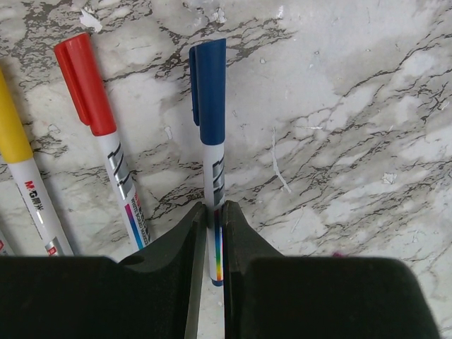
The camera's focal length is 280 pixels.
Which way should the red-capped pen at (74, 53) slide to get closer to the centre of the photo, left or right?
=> right
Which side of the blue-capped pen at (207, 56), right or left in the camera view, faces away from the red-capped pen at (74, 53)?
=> right
